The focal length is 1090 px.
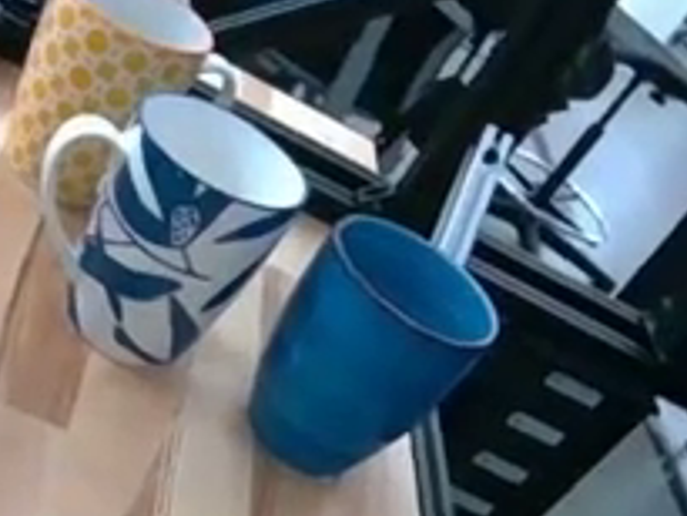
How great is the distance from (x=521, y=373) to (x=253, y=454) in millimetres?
346

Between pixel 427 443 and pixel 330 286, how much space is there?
0.522ft

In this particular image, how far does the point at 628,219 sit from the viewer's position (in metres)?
3.592

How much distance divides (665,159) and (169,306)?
3307 millimetres

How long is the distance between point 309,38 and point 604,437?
37.2 cm

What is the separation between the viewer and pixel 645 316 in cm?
86.6

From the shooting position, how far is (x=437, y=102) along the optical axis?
75.4 centimetres

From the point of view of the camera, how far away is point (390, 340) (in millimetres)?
466

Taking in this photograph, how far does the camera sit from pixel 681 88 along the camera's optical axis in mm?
3579

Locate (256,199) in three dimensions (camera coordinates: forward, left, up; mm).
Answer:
(464, 38, 24)

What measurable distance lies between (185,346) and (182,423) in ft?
0.120

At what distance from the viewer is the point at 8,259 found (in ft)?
1.706

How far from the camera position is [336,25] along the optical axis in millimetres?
702

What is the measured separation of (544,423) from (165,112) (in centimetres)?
45.3

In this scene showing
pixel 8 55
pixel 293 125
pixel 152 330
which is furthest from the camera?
pixel 293 125

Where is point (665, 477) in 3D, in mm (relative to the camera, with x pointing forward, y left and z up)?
(2894, -825, -576)

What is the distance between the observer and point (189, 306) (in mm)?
484

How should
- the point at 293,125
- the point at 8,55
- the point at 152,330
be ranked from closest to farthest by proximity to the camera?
the point at 152,330
the point at 8,55
the point at 293,125

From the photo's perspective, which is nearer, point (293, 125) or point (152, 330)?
point (152, 330)

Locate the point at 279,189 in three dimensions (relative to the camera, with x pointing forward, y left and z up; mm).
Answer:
(483, 29, 29)

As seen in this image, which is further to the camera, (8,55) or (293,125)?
(293,125)

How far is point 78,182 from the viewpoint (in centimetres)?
49.3
